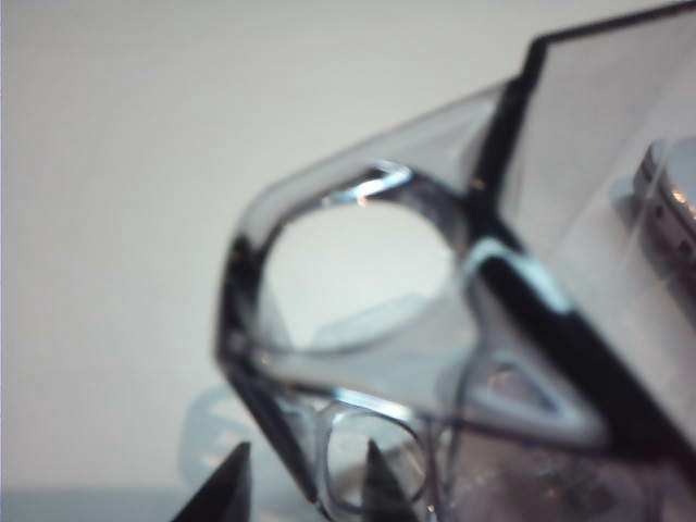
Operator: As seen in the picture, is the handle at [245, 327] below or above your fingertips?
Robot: In the picture, the handle at [245, 327] is above the fingertips.
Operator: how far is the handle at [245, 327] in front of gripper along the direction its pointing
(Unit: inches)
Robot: 2.3in.
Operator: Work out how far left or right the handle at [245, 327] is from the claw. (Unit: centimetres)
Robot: Should be 2.6cm left.
